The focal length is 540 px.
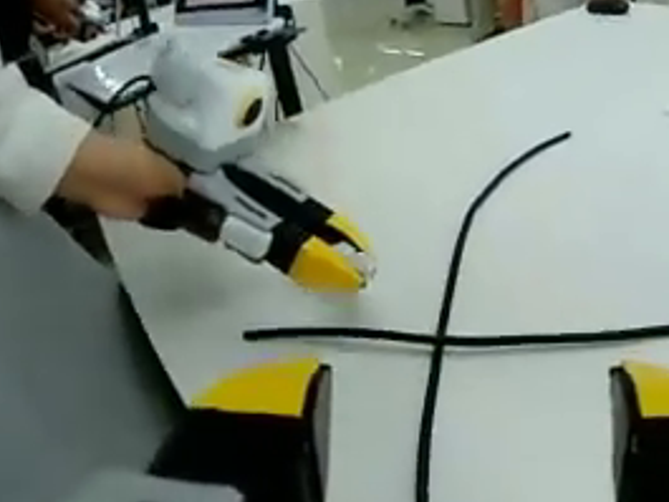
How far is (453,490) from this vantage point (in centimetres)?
25.0

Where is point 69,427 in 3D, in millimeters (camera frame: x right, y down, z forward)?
(-164, 112, 281)

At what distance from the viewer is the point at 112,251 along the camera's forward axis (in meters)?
0.558

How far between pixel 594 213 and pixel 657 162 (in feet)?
0.351

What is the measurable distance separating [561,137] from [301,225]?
0.318 meters

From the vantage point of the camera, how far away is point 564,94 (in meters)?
0.621

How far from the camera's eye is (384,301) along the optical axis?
0.389m

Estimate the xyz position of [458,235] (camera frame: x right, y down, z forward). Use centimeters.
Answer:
(10.1, -1.2, 42.9)

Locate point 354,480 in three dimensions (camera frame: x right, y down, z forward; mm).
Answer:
(4, 126, 272)

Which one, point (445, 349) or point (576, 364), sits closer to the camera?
point (576, 364)

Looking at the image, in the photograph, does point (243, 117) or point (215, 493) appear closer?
point (215, 493)

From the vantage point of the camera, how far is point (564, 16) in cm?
98.4

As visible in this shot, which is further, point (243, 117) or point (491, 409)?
point (243, 117)

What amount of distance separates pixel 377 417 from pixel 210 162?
0.189 m

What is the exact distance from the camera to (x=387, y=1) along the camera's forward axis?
14.956 feet

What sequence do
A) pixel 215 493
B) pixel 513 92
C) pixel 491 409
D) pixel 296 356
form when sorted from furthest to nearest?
pixel 513 92, pixel 296 356, pixel 491 409, pixel 215 493

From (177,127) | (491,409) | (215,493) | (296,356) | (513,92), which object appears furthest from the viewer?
(513,92)

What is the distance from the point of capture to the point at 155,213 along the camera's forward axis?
36.4cm

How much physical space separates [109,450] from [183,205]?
16.8 centimetres

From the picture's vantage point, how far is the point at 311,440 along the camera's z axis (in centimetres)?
9.9

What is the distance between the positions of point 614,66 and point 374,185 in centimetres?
43.4

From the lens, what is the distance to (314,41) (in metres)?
2.169

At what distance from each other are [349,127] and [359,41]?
3.922m
